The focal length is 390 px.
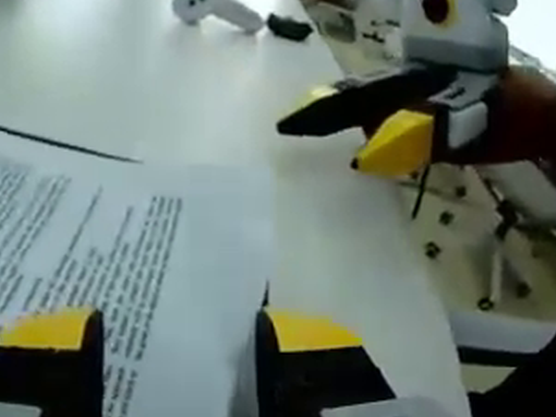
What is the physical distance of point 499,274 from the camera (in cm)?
164.6

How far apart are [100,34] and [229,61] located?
144 mm

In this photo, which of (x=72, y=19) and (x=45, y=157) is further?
(x=72, y=19)

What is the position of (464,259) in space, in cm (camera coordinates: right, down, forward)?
(86.4, 25.2, 164.2)

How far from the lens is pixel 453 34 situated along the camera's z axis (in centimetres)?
22.3

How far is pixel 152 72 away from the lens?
305mm

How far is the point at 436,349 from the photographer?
0.169m

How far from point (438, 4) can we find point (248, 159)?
16.5 cm

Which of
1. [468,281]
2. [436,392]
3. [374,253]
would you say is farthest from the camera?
[468,281]

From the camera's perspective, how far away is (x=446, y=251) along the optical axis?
1642 mm

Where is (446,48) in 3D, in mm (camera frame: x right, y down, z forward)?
(120, -100, 234)

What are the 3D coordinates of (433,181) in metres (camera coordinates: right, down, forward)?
(0.906, -0.122, 2.141)

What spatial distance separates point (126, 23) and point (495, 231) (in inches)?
81.33

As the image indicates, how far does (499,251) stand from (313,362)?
6.813ft

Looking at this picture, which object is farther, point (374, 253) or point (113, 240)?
point (374, 253)

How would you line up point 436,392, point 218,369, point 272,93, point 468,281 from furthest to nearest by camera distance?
point 468,281 → point 272,93 → point 436,392 → point 218,369

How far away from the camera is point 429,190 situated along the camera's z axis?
2034 mm

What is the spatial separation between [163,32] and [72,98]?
0.728ft

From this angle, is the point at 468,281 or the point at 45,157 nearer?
the point at 45,157

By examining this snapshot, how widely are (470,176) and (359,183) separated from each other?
8.073ft

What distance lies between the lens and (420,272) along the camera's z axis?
0.211 metres

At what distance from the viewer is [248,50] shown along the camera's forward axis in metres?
0.439

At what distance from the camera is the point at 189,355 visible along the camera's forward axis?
0.125 metres
